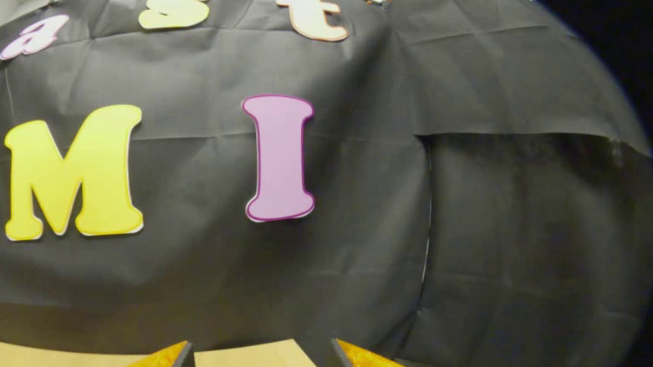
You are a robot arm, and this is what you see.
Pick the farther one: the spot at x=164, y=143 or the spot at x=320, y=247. spot at x=320, y=247
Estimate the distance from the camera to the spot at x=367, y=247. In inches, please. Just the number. 28.6
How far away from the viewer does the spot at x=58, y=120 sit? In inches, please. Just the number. 14.5
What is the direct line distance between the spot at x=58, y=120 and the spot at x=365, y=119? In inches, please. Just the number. 30.9
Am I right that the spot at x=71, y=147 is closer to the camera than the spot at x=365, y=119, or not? yes
